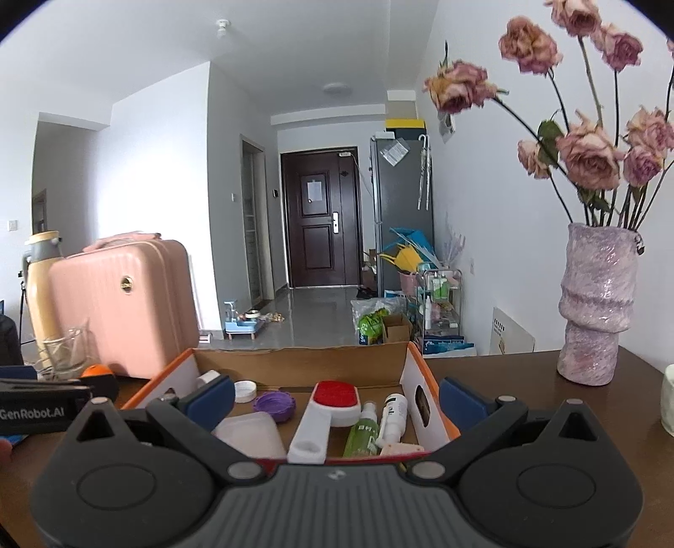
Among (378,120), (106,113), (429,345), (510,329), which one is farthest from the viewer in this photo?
(378,120)

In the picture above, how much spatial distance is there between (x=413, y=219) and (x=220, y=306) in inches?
77.90

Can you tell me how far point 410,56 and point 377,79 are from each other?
79.8 centimetres

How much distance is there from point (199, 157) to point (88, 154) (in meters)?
1.718

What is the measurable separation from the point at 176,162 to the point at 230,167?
2.038 ft

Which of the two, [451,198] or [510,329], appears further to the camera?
[451,198]

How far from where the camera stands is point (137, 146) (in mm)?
2392

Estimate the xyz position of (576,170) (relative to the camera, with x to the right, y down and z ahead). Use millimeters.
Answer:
(232, -130, 218)

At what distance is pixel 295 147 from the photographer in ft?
14.074

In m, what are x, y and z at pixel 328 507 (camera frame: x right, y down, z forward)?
(-0.002, 0.035, 0.045)

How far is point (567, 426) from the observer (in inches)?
2.68

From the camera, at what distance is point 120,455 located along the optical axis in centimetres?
5.0

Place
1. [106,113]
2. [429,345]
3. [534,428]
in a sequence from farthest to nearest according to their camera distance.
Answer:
1. [106,113]
2. [429,345]
3. [534,428]

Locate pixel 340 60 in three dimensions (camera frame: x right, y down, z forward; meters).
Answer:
(0.020, -2.442, 2.436)

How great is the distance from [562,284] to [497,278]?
991 millimetres

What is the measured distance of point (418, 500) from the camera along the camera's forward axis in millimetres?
46

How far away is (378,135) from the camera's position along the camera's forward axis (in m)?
2.650

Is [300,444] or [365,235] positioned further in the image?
[365,235]

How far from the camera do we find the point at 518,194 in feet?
3.320

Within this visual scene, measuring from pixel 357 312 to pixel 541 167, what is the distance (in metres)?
2.385

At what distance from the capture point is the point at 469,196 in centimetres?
164.1

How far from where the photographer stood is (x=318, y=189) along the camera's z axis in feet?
14.665

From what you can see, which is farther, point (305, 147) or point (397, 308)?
point (305, 147)
